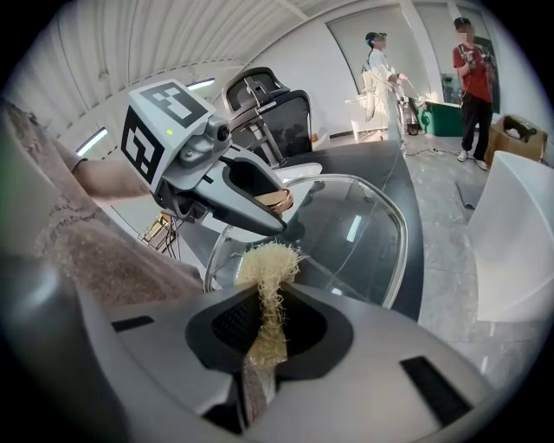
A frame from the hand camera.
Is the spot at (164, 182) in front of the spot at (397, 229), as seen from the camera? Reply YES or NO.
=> YES.
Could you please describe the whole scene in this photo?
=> A gripper in the foreground holds a bundle of pale, tan fibres near a clear glass, dish-like object on a dark table. A second gripper with black-and-white square markers holds a small brown item on the far side of the glass. Behind the table are a black office chair and two people standing in a bright room with white walls and a grey floor.
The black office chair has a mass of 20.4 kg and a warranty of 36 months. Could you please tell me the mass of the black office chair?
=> The black office chair has a mass of 20.4 kg.
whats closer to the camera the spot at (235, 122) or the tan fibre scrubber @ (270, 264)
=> The tan fibre scrubber @ (270, 264).
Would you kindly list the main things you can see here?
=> I can see two grippers, a bundle of tan fibres, a clear glass object, a dark table, an office chair, two people, a green container and a cardboard box.
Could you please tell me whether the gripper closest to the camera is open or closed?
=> It is closed around a bundle of tan fibres.
